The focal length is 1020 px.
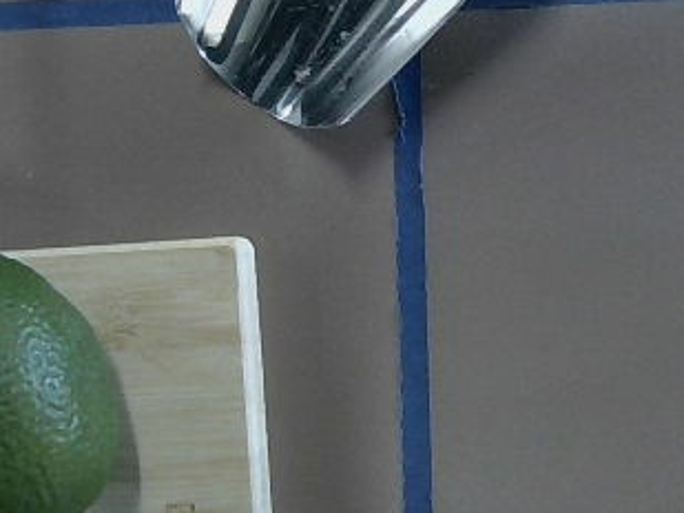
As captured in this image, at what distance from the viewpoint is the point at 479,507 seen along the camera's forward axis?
351 mm

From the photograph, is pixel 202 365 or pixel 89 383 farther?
pixel 202 365

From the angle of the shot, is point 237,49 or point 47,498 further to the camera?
point 237,49

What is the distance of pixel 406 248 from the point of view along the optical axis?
34.9 centimetres

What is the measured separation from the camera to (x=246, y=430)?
0.34 meters

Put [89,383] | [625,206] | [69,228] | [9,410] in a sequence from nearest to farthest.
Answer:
1. [9,410]
2. [89,383]
3. [625,206]
4. [69,228]

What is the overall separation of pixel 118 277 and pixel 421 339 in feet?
0.34

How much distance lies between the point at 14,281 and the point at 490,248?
0.498ft

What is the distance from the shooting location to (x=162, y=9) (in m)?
0.36

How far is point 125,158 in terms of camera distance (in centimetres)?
36.0

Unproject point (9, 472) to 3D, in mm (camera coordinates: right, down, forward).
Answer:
(-92, 60, 294)

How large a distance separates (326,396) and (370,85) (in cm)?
10.8

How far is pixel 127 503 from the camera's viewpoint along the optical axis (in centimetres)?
35.0

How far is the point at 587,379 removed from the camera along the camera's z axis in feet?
1.13

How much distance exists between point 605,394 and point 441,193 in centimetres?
8.7

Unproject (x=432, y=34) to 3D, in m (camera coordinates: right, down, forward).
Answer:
(0.029, -0.070, 0.318)

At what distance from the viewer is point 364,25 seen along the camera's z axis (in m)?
0.33

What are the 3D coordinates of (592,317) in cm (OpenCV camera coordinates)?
(8.4, 2.0, 34.2)

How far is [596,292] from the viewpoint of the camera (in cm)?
34.1

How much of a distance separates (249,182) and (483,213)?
0.267ft

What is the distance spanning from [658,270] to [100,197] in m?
0.19

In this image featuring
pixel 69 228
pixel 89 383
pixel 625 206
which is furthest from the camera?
pixel 69 228
